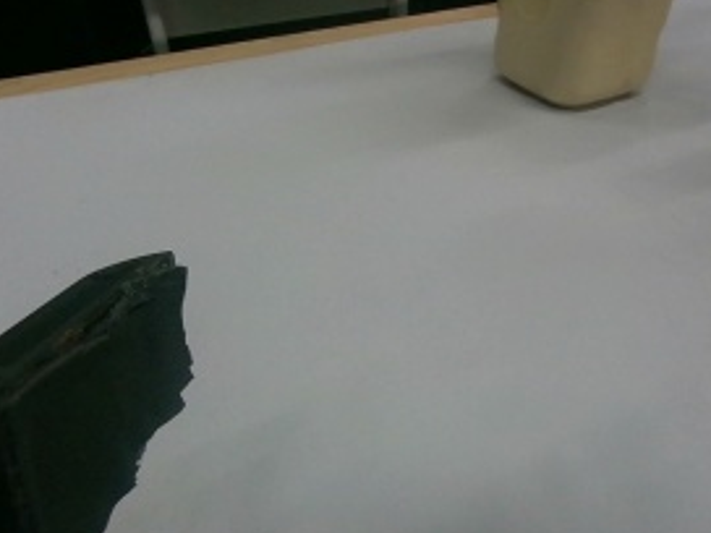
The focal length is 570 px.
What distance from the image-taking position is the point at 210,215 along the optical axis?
26.1 cm

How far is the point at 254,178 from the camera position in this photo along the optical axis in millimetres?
285

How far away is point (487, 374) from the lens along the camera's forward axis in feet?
0.602

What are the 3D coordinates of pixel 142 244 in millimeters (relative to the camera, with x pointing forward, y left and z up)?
(246, 88, 9)

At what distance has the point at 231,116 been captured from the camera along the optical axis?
1.117 feet

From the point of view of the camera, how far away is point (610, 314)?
0.201 meters

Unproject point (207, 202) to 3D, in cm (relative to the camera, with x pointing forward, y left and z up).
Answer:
(27.0, 6.7, 3.0)

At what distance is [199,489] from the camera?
159mm

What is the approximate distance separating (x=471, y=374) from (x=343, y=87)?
0.809 ft

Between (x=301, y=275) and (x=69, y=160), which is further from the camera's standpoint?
(x=69, y=160)

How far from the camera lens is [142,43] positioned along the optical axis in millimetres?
1595

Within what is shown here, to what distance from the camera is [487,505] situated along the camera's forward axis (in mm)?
150

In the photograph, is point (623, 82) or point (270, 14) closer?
point (623, 82)

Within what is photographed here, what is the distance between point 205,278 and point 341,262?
0.053 m

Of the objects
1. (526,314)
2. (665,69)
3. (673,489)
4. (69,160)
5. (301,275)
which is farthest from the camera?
(665,69)

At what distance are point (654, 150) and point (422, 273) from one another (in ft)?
0.548

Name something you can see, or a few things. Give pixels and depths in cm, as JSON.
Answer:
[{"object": "cup", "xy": [581, 22], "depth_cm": 29.7}]

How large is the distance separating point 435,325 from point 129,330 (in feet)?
0.458
